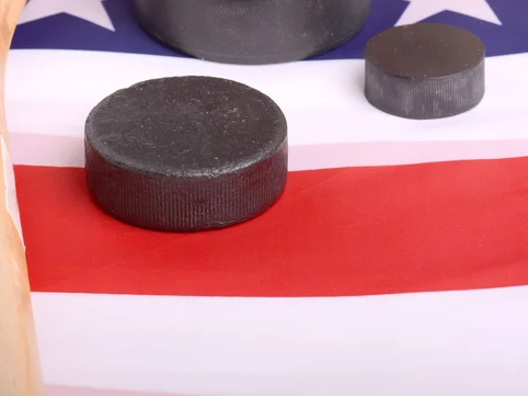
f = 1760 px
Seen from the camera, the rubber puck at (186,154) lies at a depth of 52.7 centimeters.
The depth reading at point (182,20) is 61.9 centimeters.
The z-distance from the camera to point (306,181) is 55.7 centimeters.
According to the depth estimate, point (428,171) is 55.7 centimeters from the camera.
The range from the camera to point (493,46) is 62.4 centimeters.
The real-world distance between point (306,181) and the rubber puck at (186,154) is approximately 4.9 centimeters.
